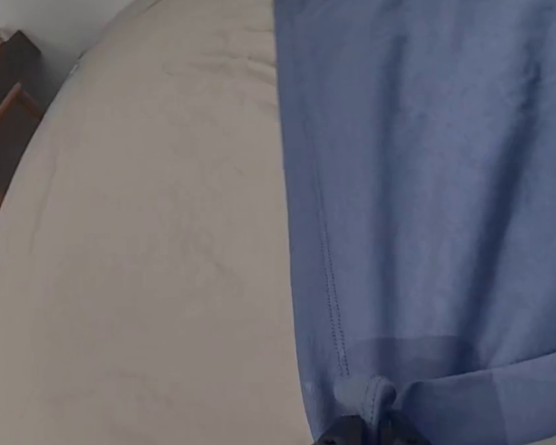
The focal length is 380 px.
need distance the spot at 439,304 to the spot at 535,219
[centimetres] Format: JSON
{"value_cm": 5.9}

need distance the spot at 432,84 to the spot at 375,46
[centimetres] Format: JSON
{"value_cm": 7.1}

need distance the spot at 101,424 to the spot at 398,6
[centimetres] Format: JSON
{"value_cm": 39.3}

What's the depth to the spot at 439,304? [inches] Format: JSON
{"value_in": 5.7}

